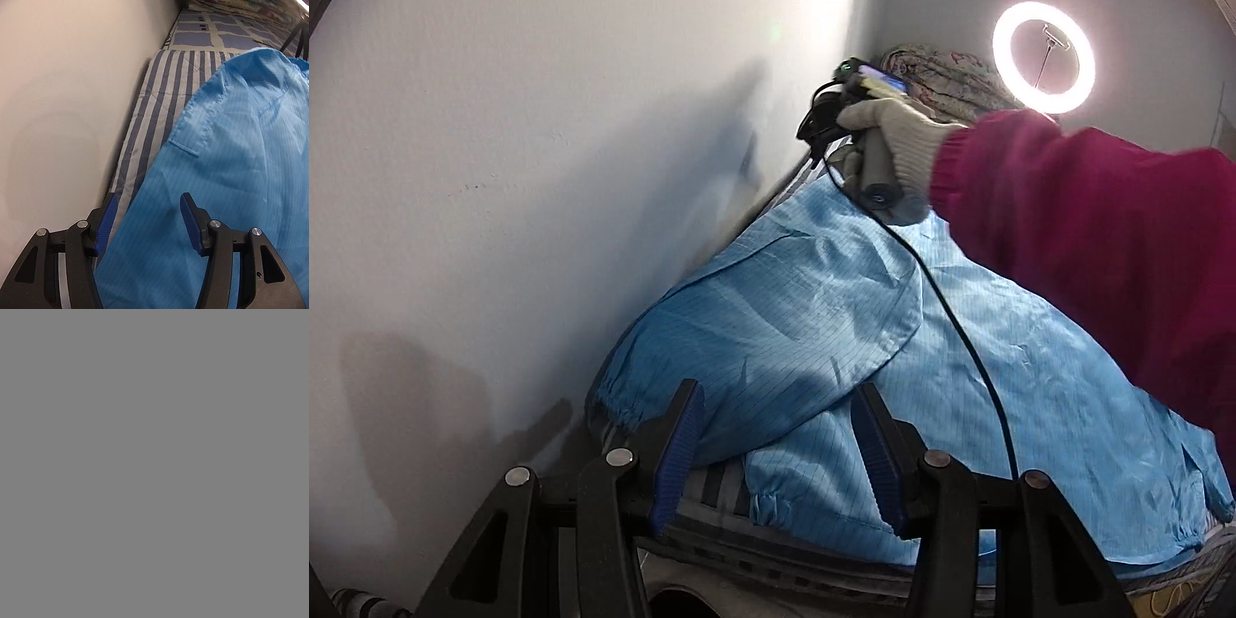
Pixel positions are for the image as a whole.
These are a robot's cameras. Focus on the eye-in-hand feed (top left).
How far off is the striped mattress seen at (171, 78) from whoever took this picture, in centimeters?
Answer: Somewhere near 25.1cm.
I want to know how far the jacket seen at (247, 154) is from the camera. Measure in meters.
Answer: 0.132m.
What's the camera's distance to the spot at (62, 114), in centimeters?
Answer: Roughly 15.2cm.
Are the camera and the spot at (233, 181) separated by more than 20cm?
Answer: no
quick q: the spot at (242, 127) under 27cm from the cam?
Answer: yes
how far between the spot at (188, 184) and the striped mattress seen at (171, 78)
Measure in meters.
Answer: About 0.204m, straight-line.
